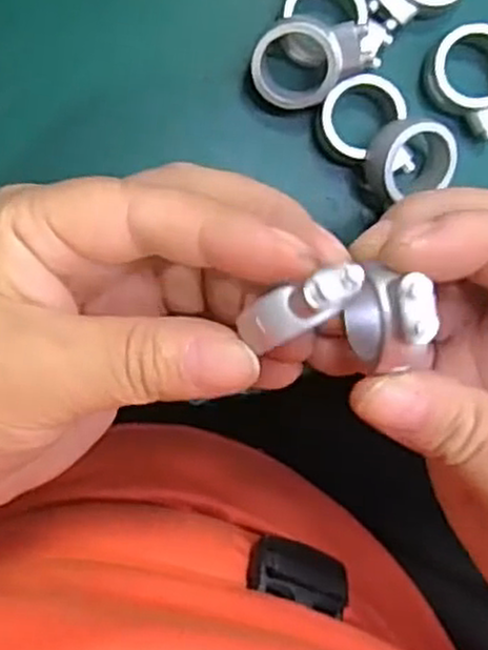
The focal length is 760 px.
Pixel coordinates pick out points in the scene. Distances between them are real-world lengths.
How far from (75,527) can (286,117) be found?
0.168 meters

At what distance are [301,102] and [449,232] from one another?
0.080 m

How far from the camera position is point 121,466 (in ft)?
1.067

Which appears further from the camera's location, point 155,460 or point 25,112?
point 155,460

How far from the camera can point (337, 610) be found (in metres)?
0.284

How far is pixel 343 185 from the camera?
24.6 cm

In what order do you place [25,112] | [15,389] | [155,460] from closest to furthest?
[15,389] < [25,112] < [155,460]

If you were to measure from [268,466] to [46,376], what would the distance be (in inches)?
8.04

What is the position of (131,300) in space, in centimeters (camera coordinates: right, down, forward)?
(-3.1, -0.7, 20.6)

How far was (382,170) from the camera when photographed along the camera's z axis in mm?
229

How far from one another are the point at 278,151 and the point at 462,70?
6.1cm

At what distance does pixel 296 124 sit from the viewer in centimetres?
24.4

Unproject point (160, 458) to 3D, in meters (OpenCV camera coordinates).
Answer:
(-0.038, 0.059, 0.335)

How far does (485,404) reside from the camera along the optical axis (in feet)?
0.617

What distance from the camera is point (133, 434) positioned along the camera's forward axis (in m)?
0.344

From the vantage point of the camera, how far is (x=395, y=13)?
239 mm

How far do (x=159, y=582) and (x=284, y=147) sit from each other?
0.144 meters

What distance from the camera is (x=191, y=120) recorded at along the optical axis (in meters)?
0.241

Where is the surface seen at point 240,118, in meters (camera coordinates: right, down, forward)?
(-0.002, -0.066, 0.243)

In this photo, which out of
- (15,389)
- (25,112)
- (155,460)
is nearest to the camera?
(15,389)

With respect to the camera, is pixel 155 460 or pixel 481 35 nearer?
pixel 481 35

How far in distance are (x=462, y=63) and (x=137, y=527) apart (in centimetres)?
20.1
